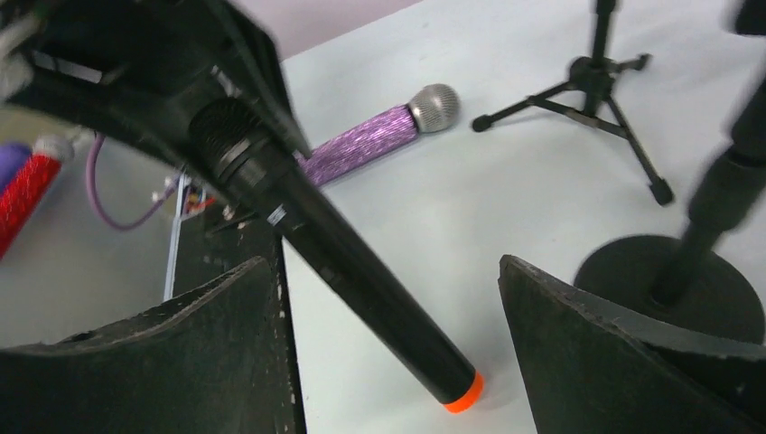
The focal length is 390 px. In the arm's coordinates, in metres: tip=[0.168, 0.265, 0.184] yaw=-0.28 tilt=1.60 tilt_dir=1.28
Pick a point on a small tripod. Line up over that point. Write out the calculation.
Small tripod: pixel (594, 71)
Spot straight below the gripper: (441, 374)
Offset right in the image: about 0.162 m
Offset up in the image: about 0.227 m
Image right, in the arm's axes = (cos(yaw), sin(yaw)) = (cos(-0.28), sin(-0.28)) = (0.961, -0.276)
Image up, in the arm's axes = (-sin(yaw), cos(yaw)) = (0.276, 0.961)
Move = offset right * image right + offset up * image up = 0.162 * (0.961, -0.276) + 0.227 * (0.276, 0.961) = (0.218, 0.173) m
Goal = tip + move = (0.168, 0.265) + (0.218, 0.173) = (0.386, 0.438) m
Length of the move = sqrt(0.218^2 + 0.173^2) = 0.278 m
Lined up before moving (within 0.02 m)? 0.278 >= 0.02, so no
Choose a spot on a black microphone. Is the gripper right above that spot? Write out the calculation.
Black microphone: pixel (256, 171)
Spot straight below the gripper: (441, 374)
Offset right in the image: about -0.073 m
Offset up in the image: about 0.075 m
Image right, in the arm's axes = (cos(yaw), sin(yaw)) = (cos(-0.28), sin(-0.28)) = (0.961, -0.276)
Image up, in the arm's axes = (-sin(yaw), cos(yaw)) = (0.276, 0.961)
Move = offset right * image right + offset up * image up = -0.073 * (0.961, -0.276) + 0.075 * (0.276, 0.961) = (-0.049, 0.092) m
Goal = tip + move = (0.168, 0.265) + (-0.049, 0.092) = (0.119, 0.357) m
Length of the move = sqrt((-0.049)^2 + 0.092^2) = 0.104 m
Lined up (within 0.02 m)? 0.104 >= 0.02, so no
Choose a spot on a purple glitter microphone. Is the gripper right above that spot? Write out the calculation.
Purple glitter microphone: pixel (426, 115)
Spot straight below the gripper: (441, 374)
Offset right in the image: about 0.011 m (measured parallel to the ground, though from here the point appears left of the landing spot)
Offset up in the image: about 0.270 m
Image right, in the arm's axes = (cos(yaw), sin(yaw)) = (cos(-0.28), sin(-0.28)) = (0.961, -0.276)
Image up, in the arm's axes = (-sin(yaw), cos(yaw)) = (0.276, 0.961)
Move = offset right * image right + offset up * image up = 0.011 * (0.961, -0.276) + 0.270 * (0.276, 0.961) = (0.085, 0.256) m
Goal = tip + move = (0.168, 0.265) + (0.085, 0.256) = (0.253, 0.521) m
Length of the move = sqrt(0.085^2 + 0.256^2) = 0.270 m
Lined up (within 0.02 m)? 0.270 >= 0.02, so no
